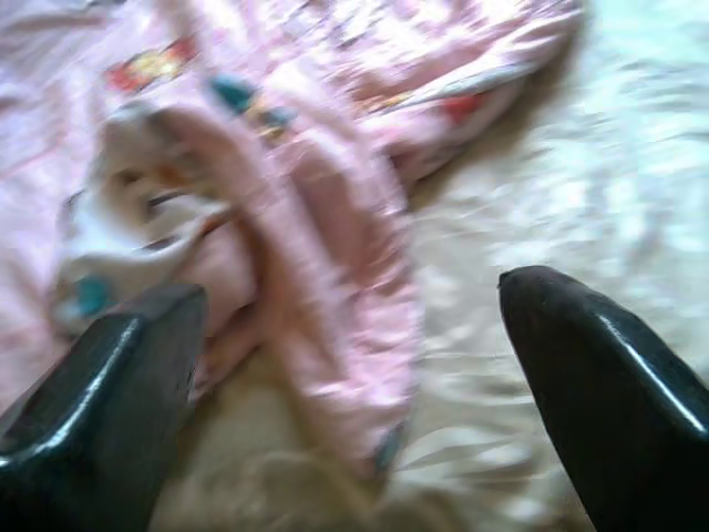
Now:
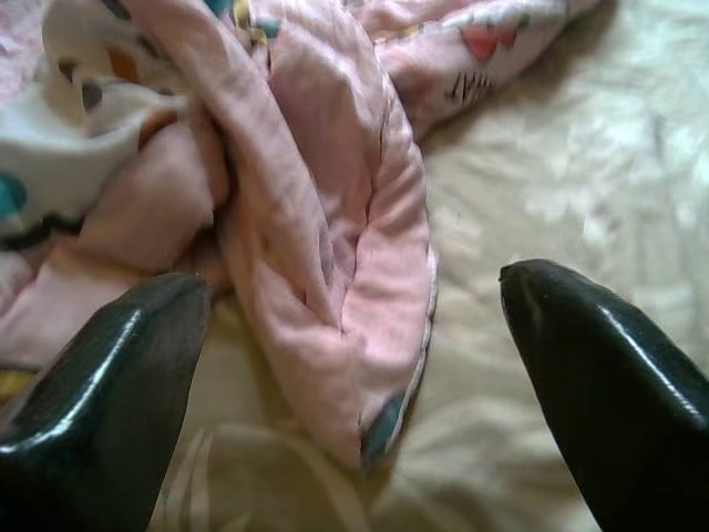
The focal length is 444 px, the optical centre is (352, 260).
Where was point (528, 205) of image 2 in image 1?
[496, 260]
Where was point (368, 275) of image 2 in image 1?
[369, 332]
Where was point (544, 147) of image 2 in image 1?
[509, 202]
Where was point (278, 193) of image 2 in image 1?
[301, 280]
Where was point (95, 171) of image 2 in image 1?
[162, 272]
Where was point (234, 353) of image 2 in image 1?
[271, 397]
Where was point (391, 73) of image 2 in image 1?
[382, 147]
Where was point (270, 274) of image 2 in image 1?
[300, 339]
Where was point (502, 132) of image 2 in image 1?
[475, 187]
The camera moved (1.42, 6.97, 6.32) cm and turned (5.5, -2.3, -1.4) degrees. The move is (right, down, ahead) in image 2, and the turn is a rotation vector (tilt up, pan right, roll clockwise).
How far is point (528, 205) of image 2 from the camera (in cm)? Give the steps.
Match in image 1: (496, 260)
Lens distortion: small
Without the rotation = (496, 260) rotated by (-5.5, 2.3, 1.4) degrees = (516, 307)
Disparity in y = 307 − 205 = 102 px
Pixels from centre = 307 − 260 = 47 px
Depth = (focal length × move down − pixels from centre × move ahead) ÷ disparity = (444 × 6.97 − 47 × 6.32) ÷ 102 = (3094.68 − 297.04) ÷ 102 = 2797.64 ÷ 102 = 27.4 cm
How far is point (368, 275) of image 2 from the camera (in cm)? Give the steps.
Match in image 1: (369, 332)
Lens distortion: small
Without the rotation = (369, 332) rotated by (-5.5, 2.3, 1.4) degrees = (385, 377)
Disparity in y = 377 − 275 = 102 px
Pixels from centre = 377 − 260 = 117 px
Depth = (focal length × move down − pixels from centre × move ahead) ÷ disparity = (444 × 6.97 − 117 × 6.32) ÷ 102 = (3094.68 − 739.44) ÷ 102 = 2355.24 ÷ 102 = 23.1 cm
